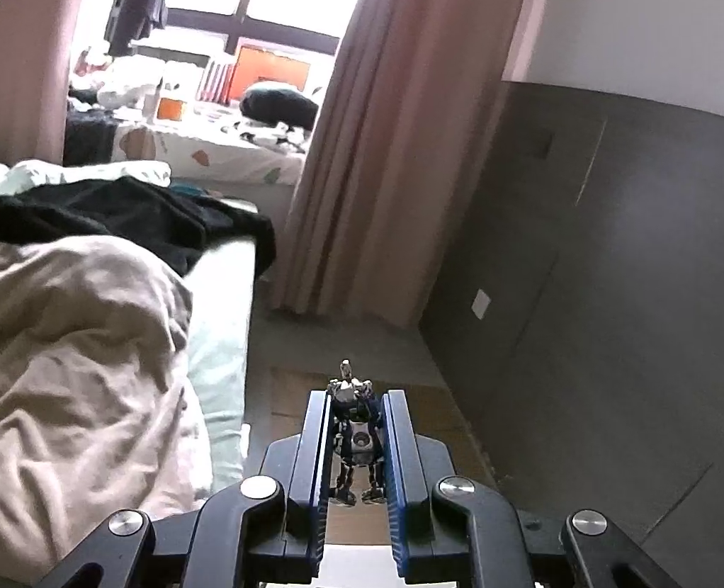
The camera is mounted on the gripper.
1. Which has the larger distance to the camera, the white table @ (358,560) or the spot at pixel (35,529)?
As for the white table @ (358,560) and the spot at pixel (35,529), the farther away is the white table @ (358,560).
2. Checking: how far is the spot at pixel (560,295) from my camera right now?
The spot at pixel (560,295) has a depth from the camera of 1152 mm.
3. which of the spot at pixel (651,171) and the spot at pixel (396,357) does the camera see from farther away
Of the spot at pixel (651,171) and the spot at pixel (396,357), the one farther from the camera is the spot at pixel (396,357).
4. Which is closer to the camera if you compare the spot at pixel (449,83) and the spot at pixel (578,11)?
Of the two, the spot at pixel (449,83) and the spot at pixel (578,11), the one nearest the camera is the spot at pixel (578,11).
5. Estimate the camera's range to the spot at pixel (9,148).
The depth of the spot at pixel (9,148) is 1252 mm.
